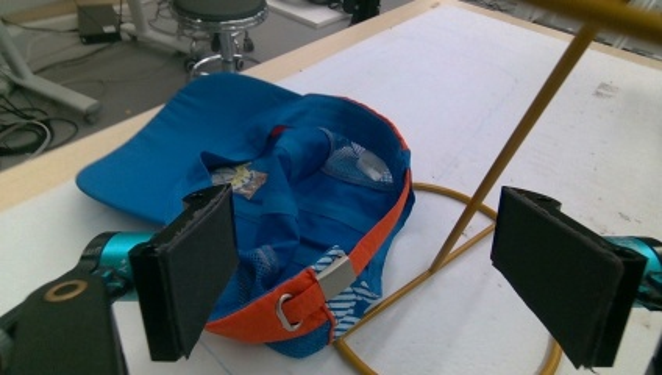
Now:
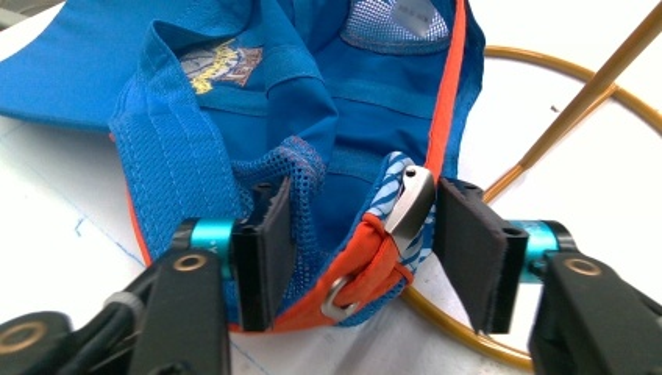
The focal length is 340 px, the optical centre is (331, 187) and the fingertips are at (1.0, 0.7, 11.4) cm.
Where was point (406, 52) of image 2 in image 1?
[363, 184]
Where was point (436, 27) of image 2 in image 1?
[385, 177]
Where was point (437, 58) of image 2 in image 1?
[382, 195]
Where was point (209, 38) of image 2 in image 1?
[234, 162]
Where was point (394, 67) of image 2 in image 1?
[353, 195]
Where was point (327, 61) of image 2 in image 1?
[310, 187]
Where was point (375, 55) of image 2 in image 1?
[343, 184]
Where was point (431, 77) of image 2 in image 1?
[375, 206]
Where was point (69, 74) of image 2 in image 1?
[140, 173]
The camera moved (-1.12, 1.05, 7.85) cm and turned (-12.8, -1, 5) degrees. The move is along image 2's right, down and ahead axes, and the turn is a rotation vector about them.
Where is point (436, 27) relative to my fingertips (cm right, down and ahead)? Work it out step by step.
Match in image 1: (385, 177)
Lens distortion: small
Corrected for the turn = (385, 177) rotated by (12.8, 1, -5) degrees = (389, 94)
Disparity in y = 94 - 27 = 67 px
Pixels from centre = 94 - 187 = -93 px
Depth = (focal length · move down - pixels from centre · move ahead) / disparity = (340 · 1.05 - (-93) · 7.85) / 67 = (357 - (-730.05)) / 67 = 1087.05 / 67 = 16.2 cm
Right of the camera = (x - centre x) · depth / focal length = (436 - 331) · 16.2 / 340 = 5.0 cm
Down from the camera = (y - centre y) · depth / focal length = (27 - 187) · 16.2 / 340 = -7.6 cm
From the fingertips = (right, down, depth) - fingertips = (5.0, -7.6, 16.2) - (1.0, 0.7, 11.4) = (4.0, -8.3, 4.8) cm
Between the fingers? no
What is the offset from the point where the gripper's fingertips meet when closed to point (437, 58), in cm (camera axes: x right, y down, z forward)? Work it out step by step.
Match in image 1: (382, 195)
Lens distortion: small
Corrected for the turn = (382, 195) rotated by (12.8, 1, -5) degrees = (386, 113)
Disparity in y = 113 - 58 = 55 px
Pixels from centre = 113 - 187 = -74 px
Depth = (focal length · move down - pixels from centre · move ahead) / disparity = (340 · 1.05 - (-74) · 7.85) / 55 = (357 - (-580.9)) / 55 = 937.9 / 55 = 17.1 cm
Right of the camera = (x - centre x) · depth / focal length = (437 - 331) · 17.1 / 340 = 5.3 cm
Down from the camera = (y - centre y) · depth / focal length = (58 - 187) · 17.1 / 340 = -6.5 cm
From the fingertips = (right, down, depth) - fingertips = (5.3, -6.5, 17.1) - (1.0, 0.7, 11.4) = (4.3, -7.2, 5.7) cm
Between the fingers? no
